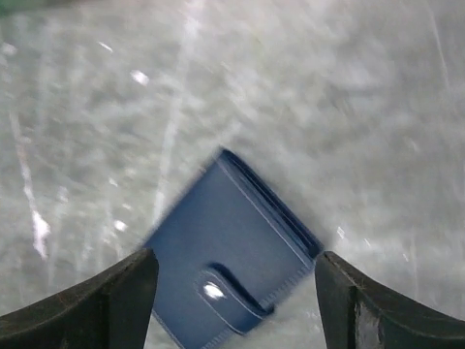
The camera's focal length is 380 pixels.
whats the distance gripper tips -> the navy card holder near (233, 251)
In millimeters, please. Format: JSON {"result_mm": 46}
